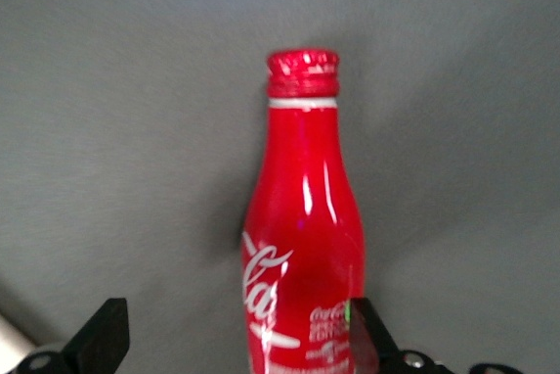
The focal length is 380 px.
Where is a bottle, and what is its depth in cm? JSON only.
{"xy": [303, 248], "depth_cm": 13.9}
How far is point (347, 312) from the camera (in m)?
0.142
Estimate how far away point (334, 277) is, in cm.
14.2
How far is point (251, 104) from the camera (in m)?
0.174
